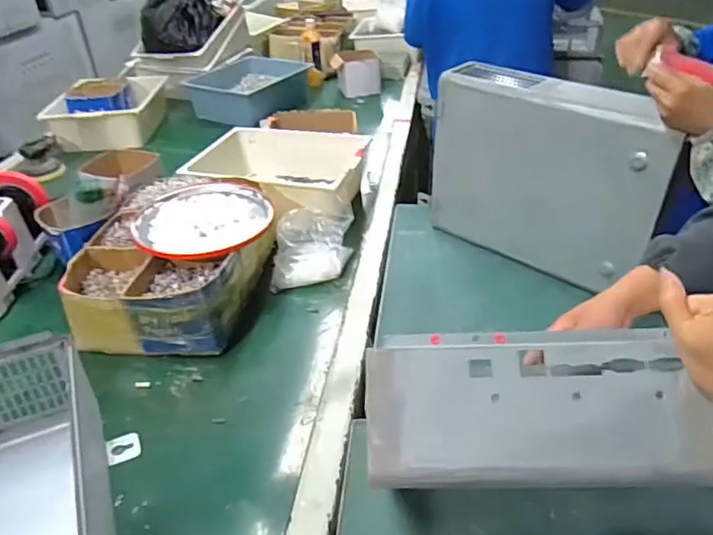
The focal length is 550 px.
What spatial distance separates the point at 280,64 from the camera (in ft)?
5.772

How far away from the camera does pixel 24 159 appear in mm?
1314

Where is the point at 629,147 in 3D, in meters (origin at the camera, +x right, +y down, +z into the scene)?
(0.397, -0.174, 0.803)

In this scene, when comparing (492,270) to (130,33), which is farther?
(130,33)

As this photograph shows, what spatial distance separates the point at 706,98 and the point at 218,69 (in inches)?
52.16

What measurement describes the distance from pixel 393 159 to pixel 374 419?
101.0 centimetres

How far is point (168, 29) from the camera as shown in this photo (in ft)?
5.120

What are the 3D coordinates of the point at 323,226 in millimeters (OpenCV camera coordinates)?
(-63, -77, 1044)

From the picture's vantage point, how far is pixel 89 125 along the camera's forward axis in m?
1.388

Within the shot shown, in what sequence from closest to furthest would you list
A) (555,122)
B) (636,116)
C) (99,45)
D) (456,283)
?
(636,116)
(555,122)
(456,283)
(99,45)

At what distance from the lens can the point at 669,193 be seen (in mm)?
795

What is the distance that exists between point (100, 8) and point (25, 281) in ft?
3.621

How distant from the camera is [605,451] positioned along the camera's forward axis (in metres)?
0.399

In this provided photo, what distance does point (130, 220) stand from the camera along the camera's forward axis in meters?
0.965

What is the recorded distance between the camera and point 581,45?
1.680 metres

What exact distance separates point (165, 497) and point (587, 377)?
0.521m

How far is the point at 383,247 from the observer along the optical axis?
3.495 feet

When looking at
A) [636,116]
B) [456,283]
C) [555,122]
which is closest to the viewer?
[636,116]

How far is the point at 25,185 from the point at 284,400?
2.148 feet

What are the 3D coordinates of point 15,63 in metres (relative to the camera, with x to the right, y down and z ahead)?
(-0.909, -0.544, 1.473)

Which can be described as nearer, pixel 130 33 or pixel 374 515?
pixel 374 515

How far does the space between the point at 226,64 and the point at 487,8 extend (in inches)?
30.64

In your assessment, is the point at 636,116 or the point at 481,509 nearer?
the point at 481,509
